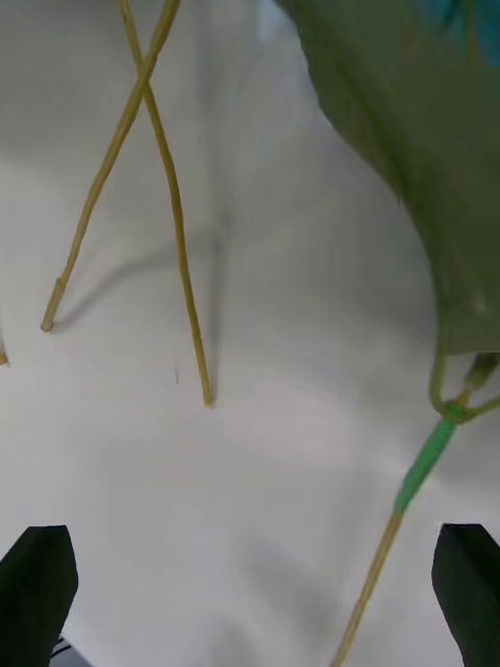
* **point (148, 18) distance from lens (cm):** 13.2
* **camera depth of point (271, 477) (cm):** 14.9
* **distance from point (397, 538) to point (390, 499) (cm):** 1.4
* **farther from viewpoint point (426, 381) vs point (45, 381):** point (45, 381)
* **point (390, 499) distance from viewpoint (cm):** 13.0
